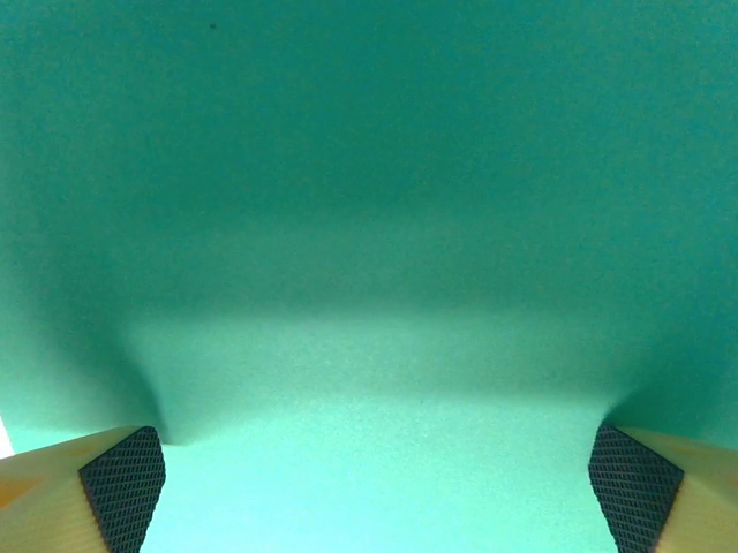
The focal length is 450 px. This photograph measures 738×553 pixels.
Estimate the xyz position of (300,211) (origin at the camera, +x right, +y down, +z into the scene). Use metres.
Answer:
(-0.012, -0.011, 0.074)

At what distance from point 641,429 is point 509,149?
6.3 cm

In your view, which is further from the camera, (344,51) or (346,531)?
(346,531)

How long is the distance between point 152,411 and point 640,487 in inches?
3.73

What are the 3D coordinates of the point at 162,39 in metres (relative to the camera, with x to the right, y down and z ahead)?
(-0.030, -0.035, 0.065)

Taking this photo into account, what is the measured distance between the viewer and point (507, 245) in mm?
75

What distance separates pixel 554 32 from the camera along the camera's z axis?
61mm

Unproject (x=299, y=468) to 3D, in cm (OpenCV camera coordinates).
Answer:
(-1.6, 4.2, 10.0)

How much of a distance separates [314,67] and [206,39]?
16 millimetres

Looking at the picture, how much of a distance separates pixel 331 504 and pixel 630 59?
4.04 inches

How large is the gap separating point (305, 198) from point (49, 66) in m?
0.04

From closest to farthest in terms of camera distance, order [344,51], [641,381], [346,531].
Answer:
[344,51] < [641,381] < [346,531]

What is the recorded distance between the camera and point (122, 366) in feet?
0.30

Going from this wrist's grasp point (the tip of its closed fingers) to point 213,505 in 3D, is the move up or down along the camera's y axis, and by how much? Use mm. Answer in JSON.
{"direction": "down", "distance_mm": 19}

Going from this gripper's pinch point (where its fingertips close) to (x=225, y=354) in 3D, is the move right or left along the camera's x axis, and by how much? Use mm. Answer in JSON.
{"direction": "left", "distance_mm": 30}

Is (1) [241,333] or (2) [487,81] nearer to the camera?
(2) [487,81]

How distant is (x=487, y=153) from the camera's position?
0.07 metres

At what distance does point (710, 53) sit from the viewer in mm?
61

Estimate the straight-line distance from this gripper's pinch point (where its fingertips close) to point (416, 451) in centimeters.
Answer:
0.9

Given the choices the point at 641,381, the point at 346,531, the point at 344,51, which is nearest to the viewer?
the point at 344,51

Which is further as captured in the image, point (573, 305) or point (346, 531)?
point (346, 531)

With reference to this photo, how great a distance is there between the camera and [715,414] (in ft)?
0.28

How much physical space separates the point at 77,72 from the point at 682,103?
89 mm

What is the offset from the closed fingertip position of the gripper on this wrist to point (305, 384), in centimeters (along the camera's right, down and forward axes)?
(-1.4, -1.4, -0.4)

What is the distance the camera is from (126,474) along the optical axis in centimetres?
8.0

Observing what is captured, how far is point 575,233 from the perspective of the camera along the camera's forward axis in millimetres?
73

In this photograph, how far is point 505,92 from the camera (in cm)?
6.5
